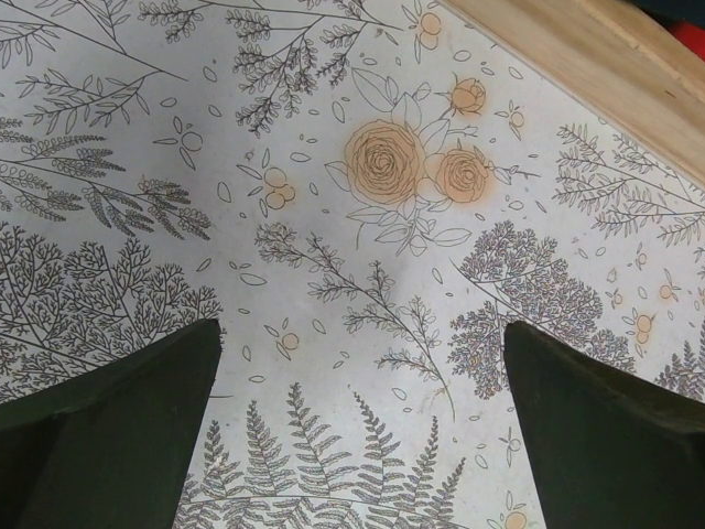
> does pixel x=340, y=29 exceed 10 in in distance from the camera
No.
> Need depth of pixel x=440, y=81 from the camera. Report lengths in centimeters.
Looks like 22.7 cm.
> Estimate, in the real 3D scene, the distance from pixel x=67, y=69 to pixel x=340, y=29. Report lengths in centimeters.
Around 11.3 cm.
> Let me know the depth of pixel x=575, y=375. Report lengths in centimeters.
Depth: 9.6 cm.
